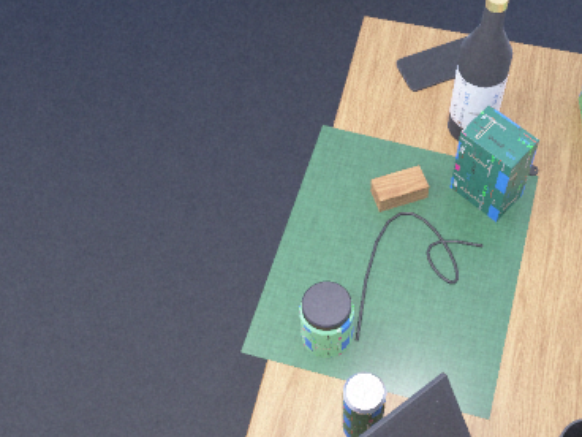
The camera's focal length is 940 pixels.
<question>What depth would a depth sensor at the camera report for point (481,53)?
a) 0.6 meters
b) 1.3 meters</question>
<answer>b</answer>
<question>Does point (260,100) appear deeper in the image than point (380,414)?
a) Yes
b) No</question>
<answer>a</answer>
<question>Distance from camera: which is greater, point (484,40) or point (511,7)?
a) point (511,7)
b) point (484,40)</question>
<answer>a</answer>
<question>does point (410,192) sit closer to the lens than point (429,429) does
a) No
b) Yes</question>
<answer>a</answer>
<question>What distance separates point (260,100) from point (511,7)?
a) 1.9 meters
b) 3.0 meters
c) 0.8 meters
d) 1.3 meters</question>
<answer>c</answer>
